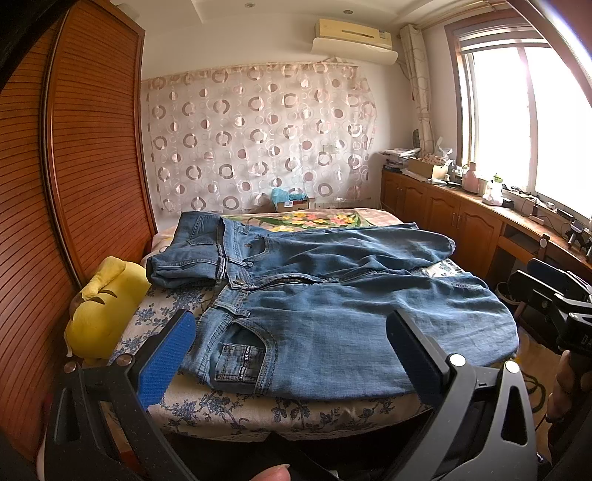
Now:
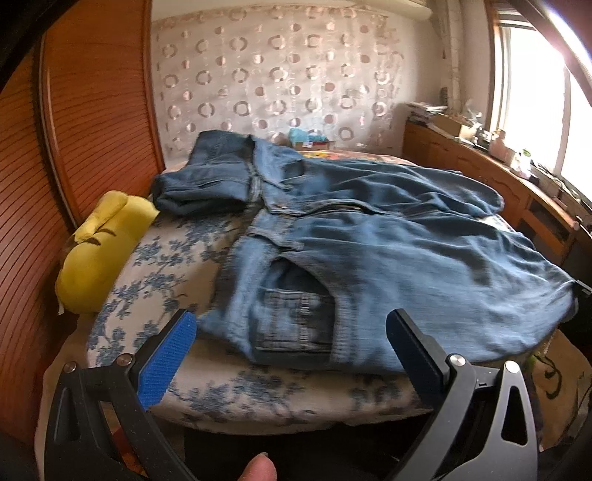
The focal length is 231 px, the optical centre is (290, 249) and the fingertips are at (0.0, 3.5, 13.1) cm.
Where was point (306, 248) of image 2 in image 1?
[252, 315]
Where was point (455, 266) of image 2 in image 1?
[374, 320]
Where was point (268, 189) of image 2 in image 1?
[232, 268]
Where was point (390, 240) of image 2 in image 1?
[320, 304]
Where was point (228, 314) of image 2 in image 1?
[196, 358]
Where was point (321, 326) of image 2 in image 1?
[256, 367]
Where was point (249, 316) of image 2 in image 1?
[210, 360]
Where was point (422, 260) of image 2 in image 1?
[341, 319]
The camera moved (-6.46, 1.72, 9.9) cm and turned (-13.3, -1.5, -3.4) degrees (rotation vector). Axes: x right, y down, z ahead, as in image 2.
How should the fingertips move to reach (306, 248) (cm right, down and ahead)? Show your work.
Match in image 1: (252, 315)
Lens distortion: small
Corrected for the turn = (252, 315) rotated by (13.3, 1.5, 3.4) degrees = (257, 257)
Disparity in x = 257 − 306 = -49 px
Pixels from centre = 257 − 290 = -33 px
Depth = (focal length × move right − pixels from centre × move ahead) ÷ disparity = (231 × (-6.46) − (-33) × 9.9) ÷ (-49) = (-1492.26 − (-326.7)) ÷ (-49) = -1165.56 ÷ (-49) = 23.8 cm
Right of the camera = (x − centre x) × depth ÷ focal length = (306 − 290) × 23.8 ÷ 231 = 1.6 cm
Down from the camera = (y − centre y) × depth ÷ focal length = (248 − 249) × 23.8 ÷ 231 = -0.1 cm
Offset = (right, down, depth) − fingertips = (1.6, -0.1, 23.8) − (0.0, 3.5, 13.1) = (1.6, -3.6, 10.7) cm
Between the fingers? no
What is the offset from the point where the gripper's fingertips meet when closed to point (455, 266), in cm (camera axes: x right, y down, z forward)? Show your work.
Match in image 1: (374, 320)
Lens distortion: too large to triangulate
Depth by eye ≈ 21.1 cm
Right of the camera ≈ 18.6 cm
Down from the camera ≈ 2.0 cm
Offset = (right, down, depth) − fingertips = (18.6, 2.0, 21.1) − (0.0, 3.5, 13.1) = (18.6, -1.5, 8.0) cm
Between the fingers? no
